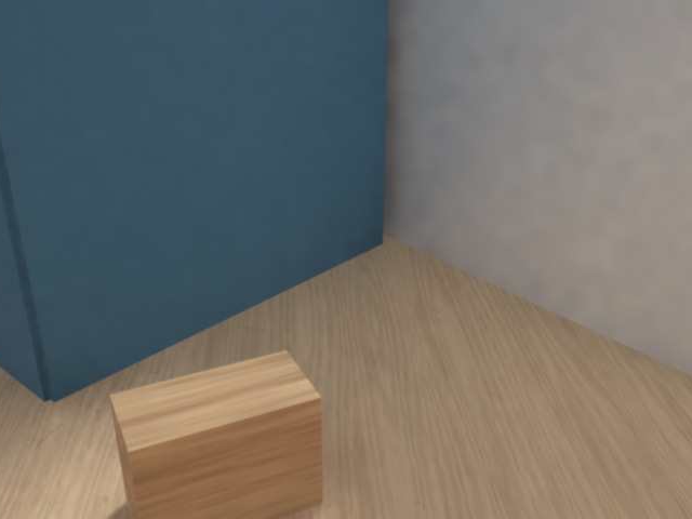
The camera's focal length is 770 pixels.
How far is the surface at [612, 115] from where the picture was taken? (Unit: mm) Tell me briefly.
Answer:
The camera is 356 mm from the surface at [612, 115].
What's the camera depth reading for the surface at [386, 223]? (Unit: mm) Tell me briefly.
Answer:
506 mm or so.
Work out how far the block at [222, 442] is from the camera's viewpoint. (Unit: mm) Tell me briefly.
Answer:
Close to 257 mm.
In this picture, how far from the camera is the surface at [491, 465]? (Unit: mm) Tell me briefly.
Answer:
Maybe 307 mm.
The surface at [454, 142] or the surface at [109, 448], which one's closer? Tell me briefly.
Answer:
The surface at [109, 448], I think.
